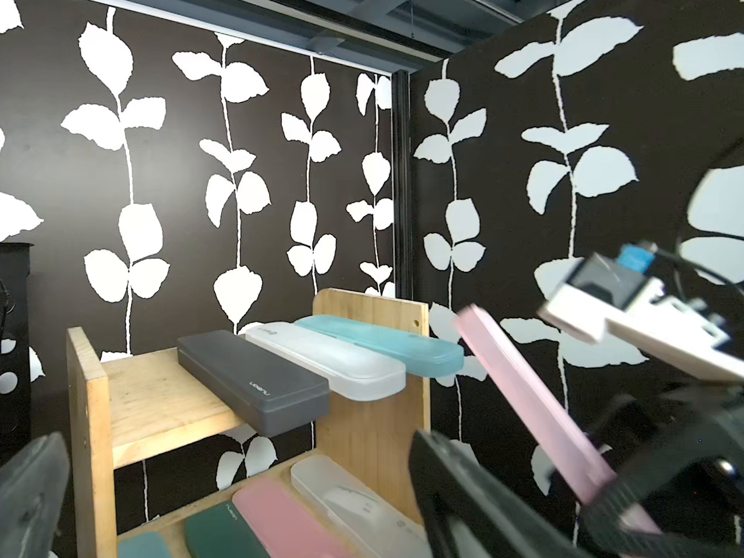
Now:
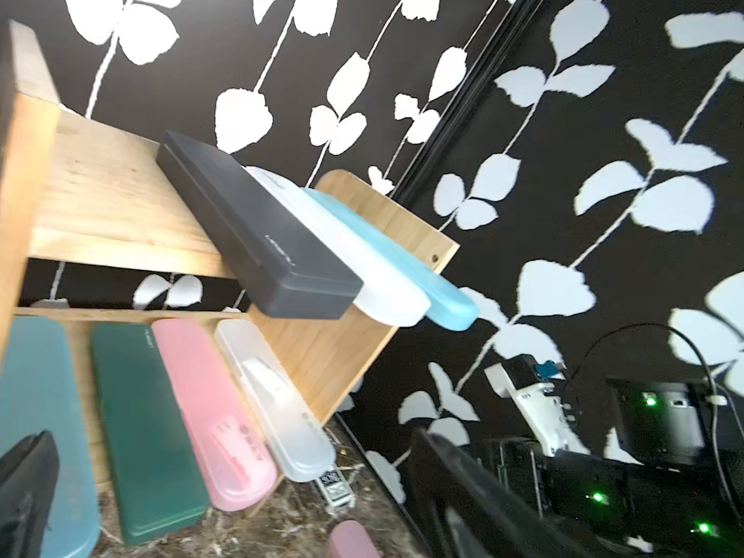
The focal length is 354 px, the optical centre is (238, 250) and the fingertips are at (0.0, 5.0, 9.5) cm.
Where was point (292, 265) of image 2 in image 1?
[266, 395]
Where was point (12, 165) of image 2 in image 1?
[91, 419]
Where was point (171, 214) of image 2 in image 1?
[194, 398]
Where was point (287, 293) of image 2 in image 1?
[271, 416]
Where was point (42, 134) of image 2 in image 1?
[103, 396]
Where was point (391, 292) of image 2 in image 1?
[367, 373]
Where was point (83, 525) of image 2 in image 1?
out of view
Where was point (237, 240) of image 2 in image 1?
[233, 394]
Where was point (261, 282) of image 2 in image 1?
[256, 417]
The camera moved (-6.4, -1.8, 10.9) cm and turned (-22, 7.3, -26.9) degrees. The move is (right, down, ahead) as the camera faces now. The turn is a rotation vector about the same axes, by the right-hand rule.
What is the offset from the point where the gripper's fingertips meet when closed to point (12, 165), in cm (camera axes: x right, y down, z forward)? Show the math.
Same point in image 1: (91, 419)
Lens distortion: small, but non-square pixels can throw off triangulation
Estimated depth ≈ 13.4 cm
Right of the camera ≈ -8.6 cm
Down from the camera ≈ -3.0 cm
Offset = (right, down, depth) - fingertips = (-8.6, -3.0, 13.4) - (0.0, 5.0, 9.5) = (-8.6, -8.0, 3.9) cm
Is that point where the fingertips would close? no
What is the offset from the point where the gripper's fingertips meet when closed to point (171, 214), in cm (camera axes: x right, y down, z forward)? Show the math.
Same point in image 1: (194, 398)
Lens distortion: small, but non-square pixels can throw off triangulation
Estimated depth ≈ 23.2 cm
Right of the camera ≈ -4.4 cm
Down from the camera ≈ -2.2 cm
Offset = (right, down, depth) - fingertips = (-4.4, -2.2, 23.2) - (0.0, 5.0, 9.5) = (-4.4, -7.2, 13.7) cm
Is that point where the fingertips would close? no
